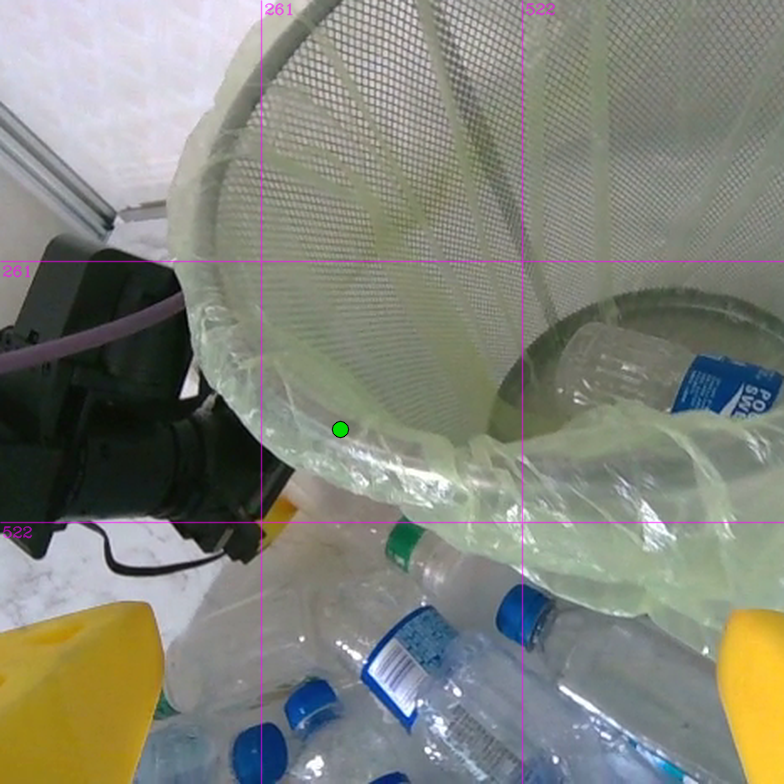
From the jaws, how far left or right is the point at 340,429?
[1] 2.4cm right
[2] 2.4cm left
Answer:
2
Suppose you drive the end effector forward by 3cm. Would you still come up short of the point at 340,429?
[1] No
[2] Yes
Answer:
2
